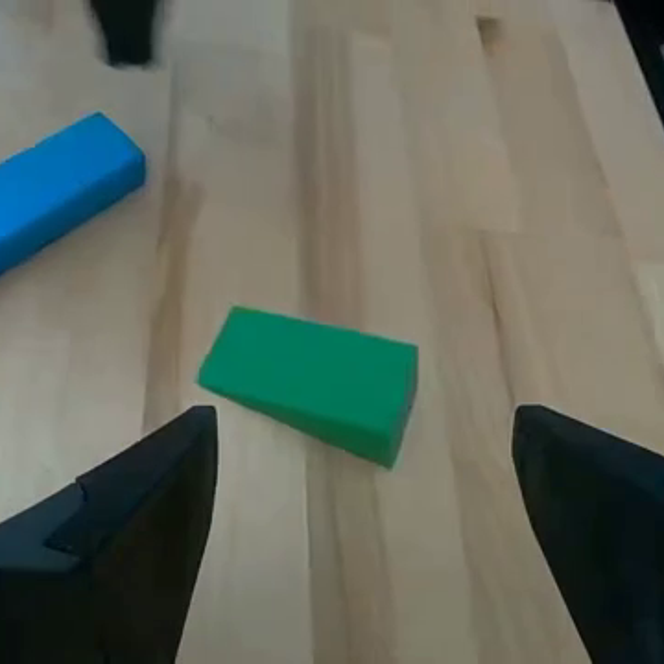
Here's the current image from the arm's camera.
What lateral offset separates the shorter blue block at <19, 205> from the gripper's fingertips (cm)? Answer: 9.5 to the left
I need to know whether the green block at <323, 377> is less than 10 cm from the hand's fingertips. Reply YES or NO. Answer: YES.
In the gripper frame, what's the up/down move from the current aim to the shorter blue block at <19, 205> (cm)? Answer: 3.2 up
Give the along-axis distance from the fingertip plane to the shorter blue block at <19, 205>. (Unit: cm) Answer: 8.2
